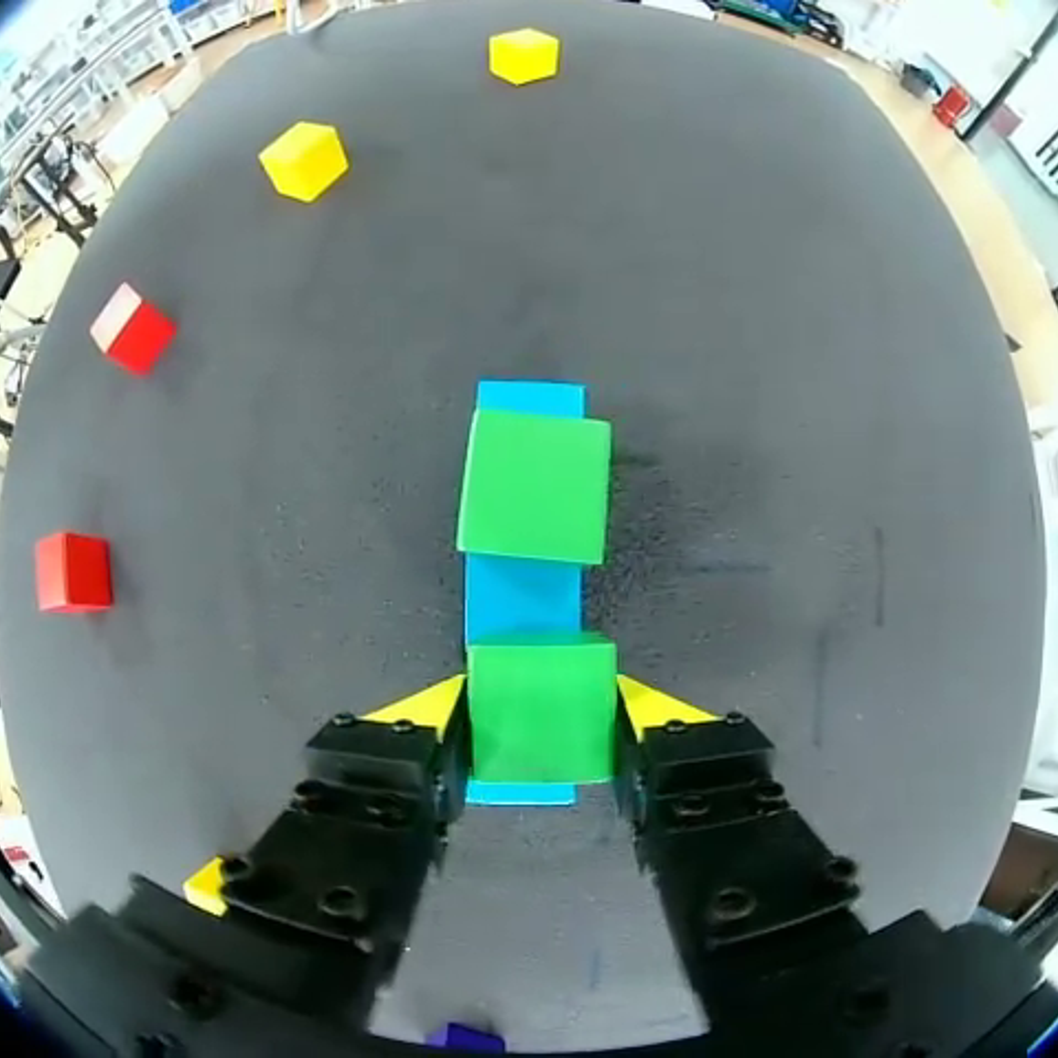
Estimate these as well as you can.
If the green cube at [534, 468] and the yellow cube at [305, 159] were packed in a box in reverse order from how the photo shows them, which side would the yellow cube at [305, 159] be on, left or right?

Right.

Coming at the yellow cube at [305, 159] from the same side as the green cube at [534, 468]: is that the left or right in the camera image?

Right.

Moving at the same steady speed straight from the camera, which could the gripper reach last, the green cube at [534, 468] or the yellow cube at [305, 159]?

The yellow cube.

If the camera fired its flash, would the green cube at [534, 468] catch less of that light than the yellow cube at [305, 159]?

No.

